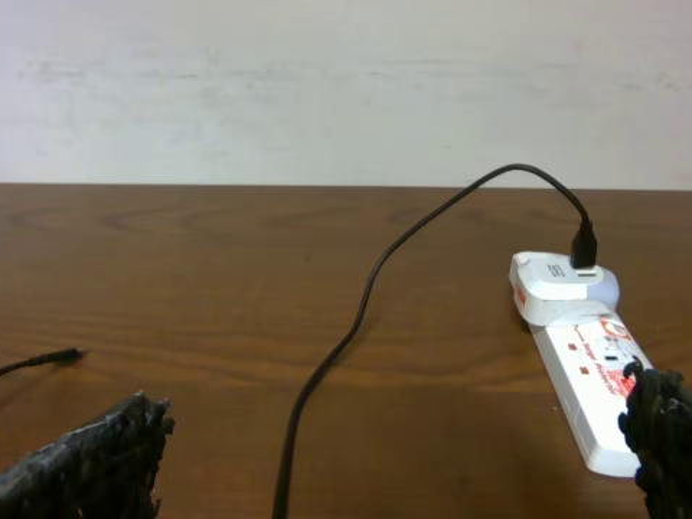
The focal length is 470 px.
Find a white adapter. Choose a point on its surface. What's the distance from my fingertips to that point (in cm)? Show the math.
Where the fingertips would meet: pixel (376, 429), depth ~ 9.5 cm
White adapter: pixel (565, 300), depth ~ 32.5 cm
Forward = object depth - fingertip depth = 32.5 - 9.5 = 23.0 cm
Right of the fingertips ~ 13.1 cm
Down from the fingertips ~ -0.5 cm
Straight-line distance = sqrt(forward**2 + right**2 + down**2) = sqrt(23.0**2 + 13.1**2 + (-0.5)**2) = 26.5 cm
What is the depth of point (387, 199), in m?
0.583
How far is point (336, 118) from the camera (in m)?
0.570
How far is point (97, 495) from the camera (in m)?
0.076
